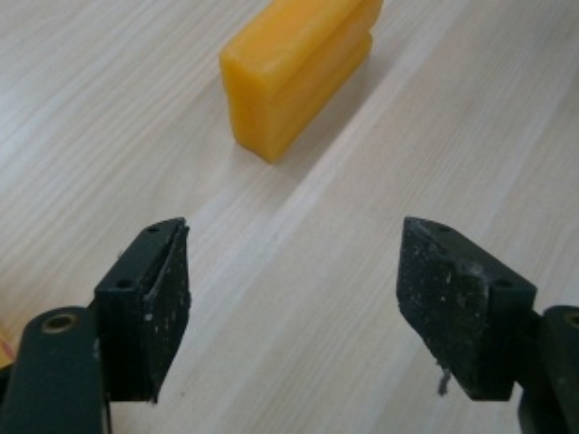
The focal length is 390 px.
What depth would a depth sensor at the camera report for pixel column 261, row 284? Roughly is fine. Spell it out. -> twenty centimetres
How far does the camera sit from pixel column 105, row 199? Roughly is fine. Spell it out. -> twenty-one centimetres
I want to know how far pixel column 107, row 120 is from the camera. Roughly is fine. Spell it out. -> twenty-three centimetres
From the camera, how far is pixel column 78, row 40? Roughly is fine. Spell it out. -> twenty-six centimetres
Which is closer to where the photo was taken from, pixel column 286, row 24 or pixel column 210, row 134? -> pixel column 286, row 24
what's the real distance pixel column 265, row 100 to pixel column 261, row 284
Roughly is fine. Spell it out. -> nine centimetres
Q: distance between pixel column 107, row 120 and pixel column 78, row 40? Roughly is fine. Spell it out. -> eight centimetres
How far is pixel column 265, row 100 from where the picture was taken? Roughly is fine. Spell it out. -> eighteen centimetres
